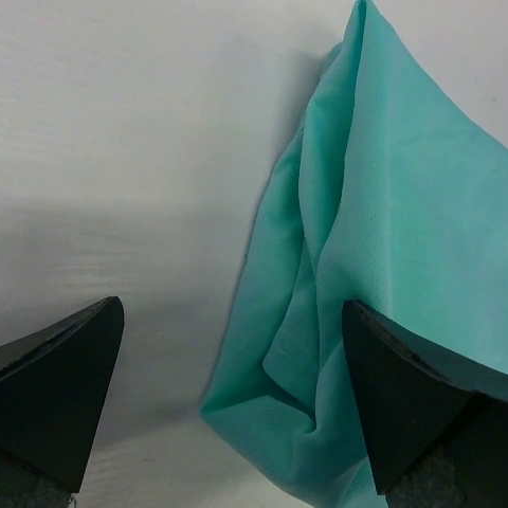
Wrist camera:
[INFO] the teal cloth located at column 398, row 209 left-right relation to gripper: right
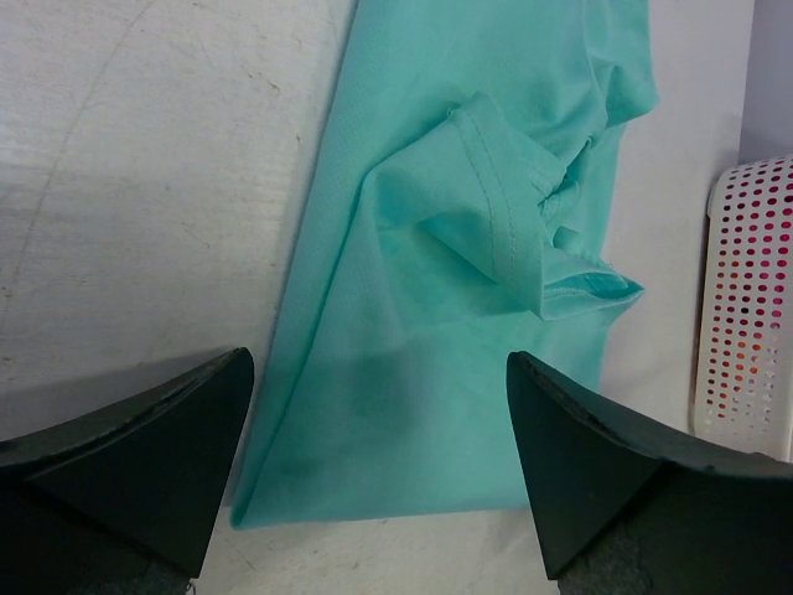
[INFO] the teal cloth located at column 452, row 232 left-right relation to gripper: right
